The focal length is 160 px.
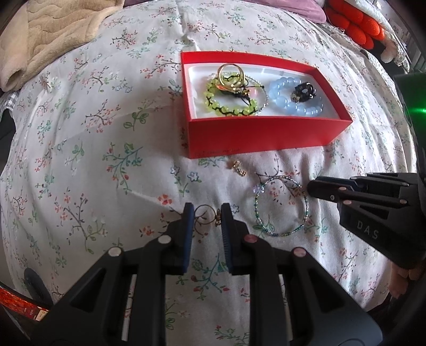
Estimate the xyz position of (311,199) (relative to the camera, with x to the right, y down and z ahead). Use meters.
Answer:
(0.112, 0.033, 0.147)

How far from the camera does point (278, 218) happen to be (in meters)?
0.14

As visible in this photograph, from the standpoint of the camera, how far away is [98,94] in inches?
6.87

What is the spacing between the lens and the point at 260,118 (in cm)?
10.9

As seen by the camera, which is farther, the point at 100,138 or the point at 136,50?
the point at 136,50

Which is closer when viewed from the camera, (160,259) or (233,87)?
(160,259)

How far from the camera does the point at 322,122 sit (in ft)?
0.39

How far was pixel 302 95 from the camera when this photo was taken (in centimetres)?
14.9

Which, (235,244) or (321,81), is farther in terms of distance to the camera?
(321,81)

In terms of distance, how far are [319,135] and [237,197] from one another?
4.46 inches

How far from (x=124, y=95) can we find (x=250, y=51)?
21.3 cm

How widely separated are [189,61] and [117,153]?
0.12 metres

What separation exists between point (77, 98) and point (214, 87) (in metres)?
0.21

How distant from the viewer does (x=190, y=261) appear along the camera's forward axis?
118mm

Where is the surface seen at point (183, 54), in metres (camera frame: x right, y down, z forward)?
(-0.022, -0.113, 0.135)

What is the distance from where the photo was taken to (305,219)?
13.8cm

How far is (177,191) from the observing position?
140 millimetres
